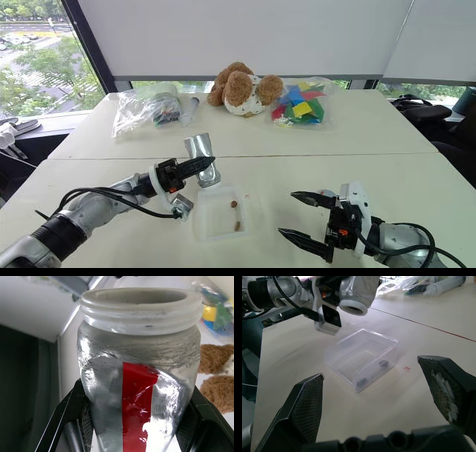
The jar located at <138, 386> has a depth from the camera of 5.5 cm.
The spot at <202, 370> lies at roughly 29.1 cm from the camera.
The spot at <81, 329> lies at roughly 6.2 cm from the camera.
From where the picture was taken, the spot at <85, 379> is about 6.2 cm away.
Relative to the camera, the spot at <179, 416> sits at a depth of 6.5 cm.
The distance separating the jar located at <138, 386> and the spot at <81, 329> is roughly 3.4 cm.
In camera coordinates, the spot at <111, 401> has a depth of 6.0 cm.
